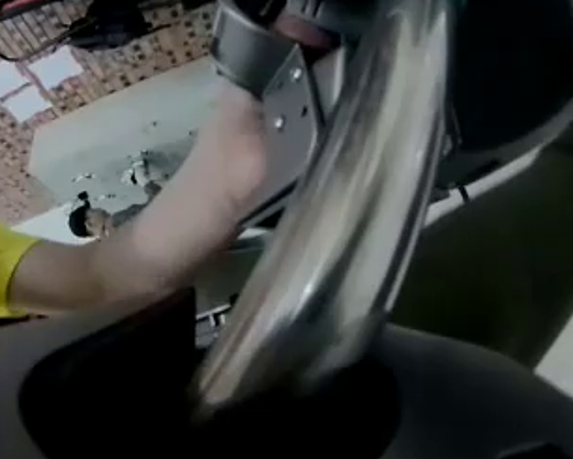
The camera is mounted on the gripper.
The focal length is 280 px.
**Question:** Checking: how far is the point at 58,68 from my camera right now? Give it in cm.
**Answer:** 106.7cm

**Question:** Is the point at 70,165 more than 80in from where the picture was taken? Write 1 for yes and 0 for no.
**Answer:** 0

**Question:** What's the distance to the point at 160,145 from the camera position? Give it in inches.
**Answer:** 57.4in

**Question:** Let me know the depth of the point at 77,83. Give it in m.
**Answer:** 1.204m

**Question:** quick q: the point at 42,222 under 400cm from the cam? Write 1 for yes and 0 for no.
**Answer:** 1

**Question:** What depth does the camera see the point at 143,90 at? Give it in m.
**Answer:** 1.365m

